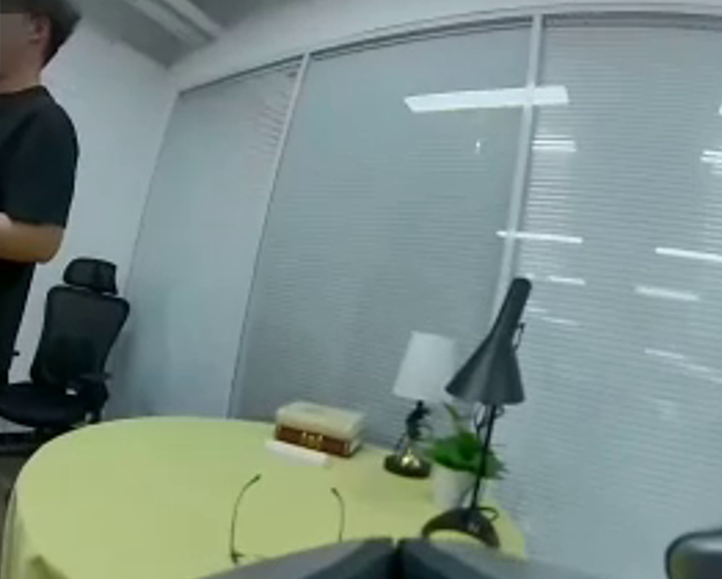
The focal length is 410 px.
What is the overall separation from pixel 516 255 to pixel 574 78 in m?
0.692

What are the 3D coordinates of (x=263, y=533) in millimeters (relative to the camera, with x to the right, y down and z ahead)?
(-159, 382, 582)

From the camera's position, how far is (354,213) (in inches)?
65.09

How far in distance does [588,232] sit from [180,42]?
3.039 m

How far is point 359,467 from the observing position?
40.36 inches

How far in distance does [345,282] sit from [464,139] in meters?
0.700

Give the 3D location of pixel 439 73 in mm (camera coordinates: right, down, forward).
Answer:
(309, -886, 1590)

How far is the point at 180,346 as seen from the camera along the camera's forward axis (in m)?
2.060

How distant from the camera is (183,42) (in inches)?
107.70

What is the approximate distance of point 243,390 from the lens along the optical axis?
1773mm

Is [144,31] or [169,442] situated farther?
[144,31]

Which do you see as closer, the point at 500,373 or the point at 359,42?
the point at 500,373

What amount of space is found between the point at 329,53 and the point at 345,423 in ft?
5.754

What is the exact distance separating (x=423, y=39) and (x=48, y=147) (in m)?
1.490

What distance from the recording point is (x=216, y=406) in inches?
72.56

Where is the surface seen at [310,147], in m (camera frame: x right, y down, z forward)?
(-0.233, -0.648, 1.857)

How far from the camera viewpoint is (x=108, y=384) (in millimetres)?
2395

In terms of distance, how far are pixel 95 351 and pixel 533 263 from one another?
2269mm

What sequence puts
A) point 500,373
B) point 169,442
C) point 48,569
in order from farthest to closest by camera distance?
point 169,442 > point 500,373 > point 48,569

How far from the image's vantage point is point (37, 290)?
2.140 metres

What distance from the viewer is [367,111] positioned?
173.3cm

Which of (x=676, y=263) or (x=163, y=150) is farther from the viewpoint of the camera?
(x=163, y=150)

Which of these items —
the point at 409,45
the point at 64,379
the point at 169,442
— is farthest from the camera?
the point at 64,379
